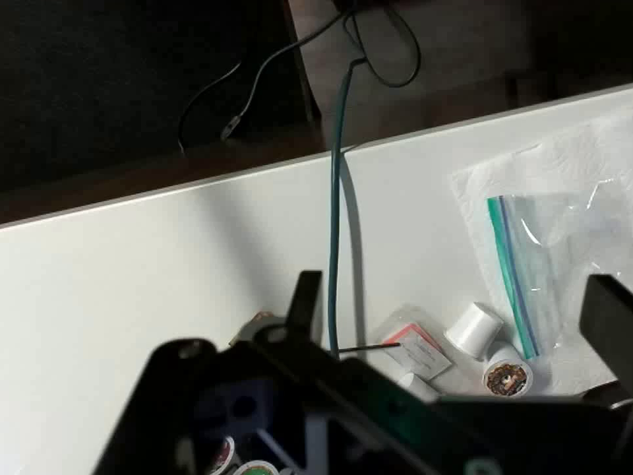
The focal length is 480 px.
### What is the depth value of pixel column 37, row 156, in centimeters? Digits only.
148.3

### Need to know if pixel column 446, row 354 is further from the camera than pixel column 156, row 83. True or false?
false

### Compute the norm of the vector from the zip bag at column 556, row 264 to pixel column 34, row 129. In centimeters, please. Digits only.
147.3

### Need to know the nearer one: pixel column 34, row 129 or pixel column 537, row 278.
pixel column 537, row 278

